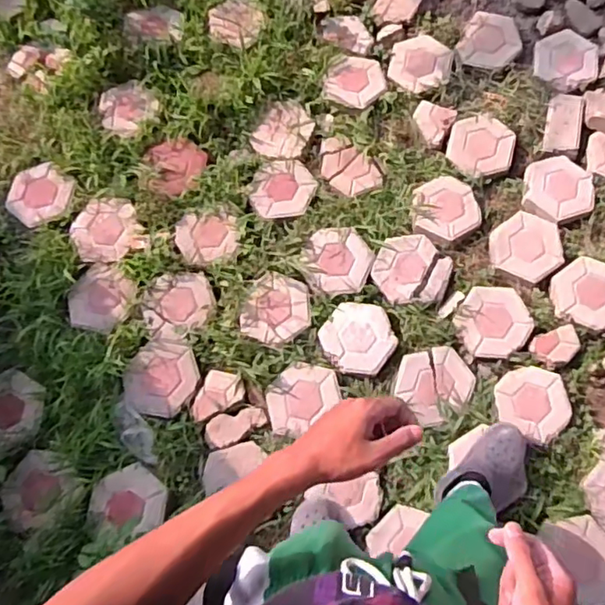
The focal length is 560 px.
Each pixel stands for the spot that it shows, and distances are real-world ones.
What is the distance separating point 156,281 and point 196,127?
491mm

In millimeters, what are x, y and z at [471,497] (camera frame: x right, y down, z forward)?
(372, 419, 1197)

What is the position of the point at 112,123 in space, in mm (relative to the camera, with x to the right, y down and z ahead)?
(-567, -553, 1748)

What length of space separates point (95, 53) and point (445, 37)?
43.11 inches

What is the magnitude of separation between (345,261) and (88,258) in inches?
28.89

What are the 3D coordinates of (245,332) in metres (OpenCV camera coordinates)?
(-0.148, 0.077, 1.569)

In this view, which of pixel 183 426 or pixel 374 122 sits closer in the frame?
pixel 183 426

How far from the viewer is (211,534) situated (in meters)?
0.481

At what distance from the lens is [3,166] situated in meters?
1.785

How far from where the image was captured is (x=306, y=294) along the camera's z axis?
1.580 m

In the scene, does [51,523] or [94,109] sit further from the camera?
[94,109]

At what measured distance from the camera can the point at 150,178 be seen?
1.684m

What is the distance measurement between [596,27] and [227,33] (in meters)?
1.185

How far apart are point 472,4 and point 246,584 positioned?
1.826 m

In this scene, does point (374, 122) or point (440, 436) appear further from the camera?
point (374, 122)

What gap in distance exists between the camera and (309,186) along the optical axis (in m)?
1.659

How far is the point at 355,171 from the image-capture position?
1.663 m

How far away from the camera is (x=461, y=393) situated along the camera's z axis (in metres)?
1.481

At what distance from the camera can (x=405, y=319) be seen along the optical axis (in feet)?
5.065

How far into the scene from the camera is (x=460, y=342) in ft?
4.974

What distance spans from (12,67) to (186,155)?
0.676 metres
